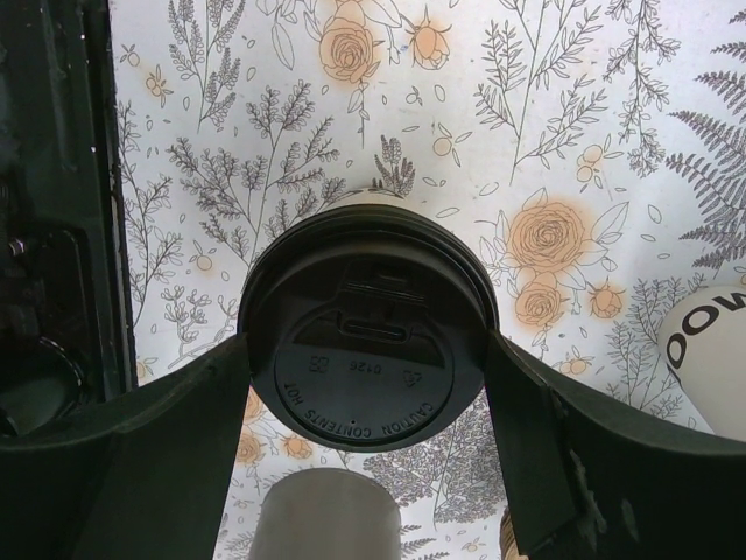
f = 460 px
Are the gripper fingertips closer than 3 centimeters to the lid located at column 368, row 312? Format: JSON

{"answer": true}

